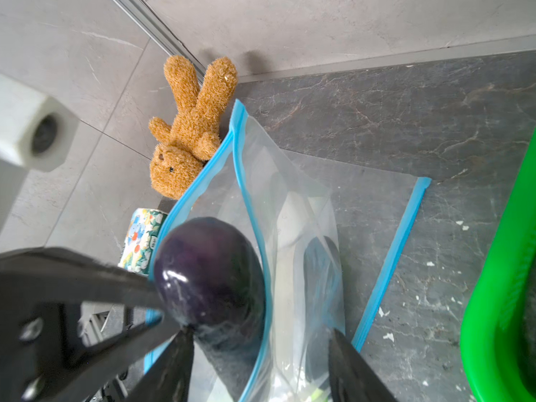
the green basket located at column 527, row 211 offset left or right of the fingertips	190 millimeters right
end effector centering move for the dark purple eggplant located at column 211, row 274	19 millimeters left, 28 millimeters up
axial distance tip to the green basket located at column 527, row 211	92 millimeters
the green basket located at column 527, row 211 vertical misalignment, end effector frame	6 millimeters up
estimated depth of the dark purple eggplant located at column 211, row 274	87 millimeters
